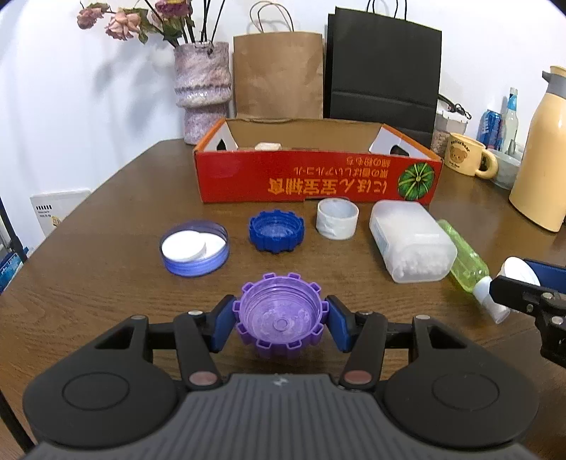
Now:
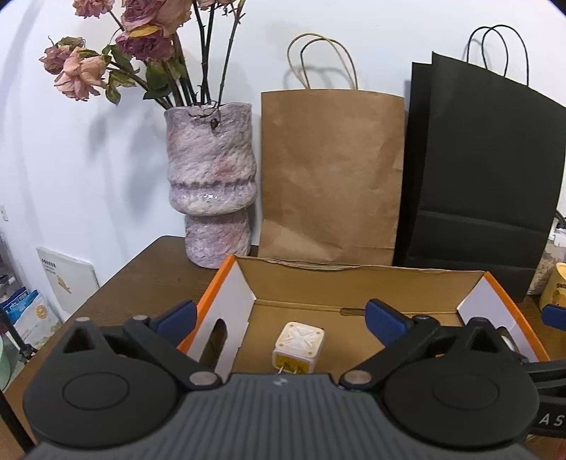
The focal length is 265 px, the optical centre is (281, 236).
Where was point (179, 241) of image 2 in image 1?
[173, 142]
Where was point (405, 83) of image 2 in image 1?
[325, 26]
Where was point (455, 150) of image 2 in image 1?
[351, 57]
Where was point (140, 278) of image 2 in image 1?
[155, 155]
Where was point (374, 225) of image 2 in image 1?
[308, 106]
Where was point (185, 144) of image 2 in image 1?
[191, 64]
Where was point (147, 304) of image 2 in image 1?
[165, 162]
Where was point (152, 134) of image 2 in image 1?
[152, 71]
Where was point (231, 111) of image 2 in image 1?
[218, 45]
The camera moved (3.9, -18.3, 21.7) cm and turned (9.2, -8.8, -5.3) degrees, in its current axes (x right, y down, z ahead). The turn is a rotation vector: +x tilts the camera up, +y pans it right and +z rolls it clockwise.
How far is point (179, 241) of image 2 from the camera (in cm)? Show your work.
In image 1: (173, 142)
Lens distortion: too large to triangulate
Estimated depth ≈ 49.3 cm
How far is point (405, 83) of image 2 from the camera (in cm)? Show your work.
In image 1: (325, 26)
Lens distortion: too large to triangulate
Estimated depth ≈ 33.0 cm
